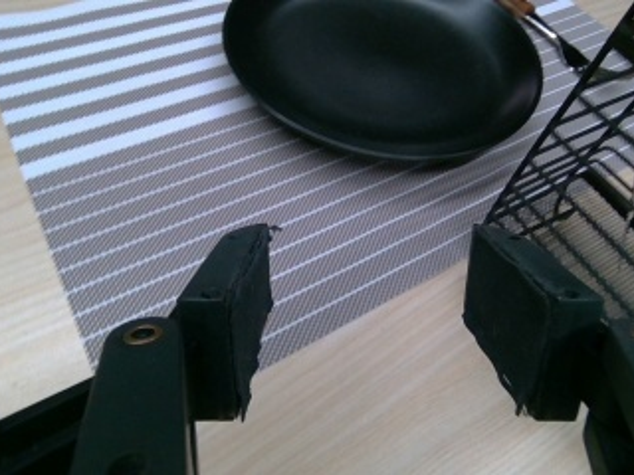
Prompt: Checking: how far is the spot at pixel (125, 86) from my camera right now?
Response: 27.8 cm

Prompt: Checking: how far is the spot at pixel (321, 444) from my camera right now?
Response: 17.8 cm

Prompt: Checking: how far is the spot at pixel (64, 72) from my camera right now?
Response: 28.1 cm

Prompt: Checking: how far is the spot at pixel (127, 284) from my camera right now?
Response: 20.9 cm

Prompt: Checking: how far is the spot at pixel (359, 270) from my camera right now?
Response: 22.1 cm

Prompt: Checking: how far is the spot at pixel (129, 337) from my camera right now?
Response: 7.0 cm

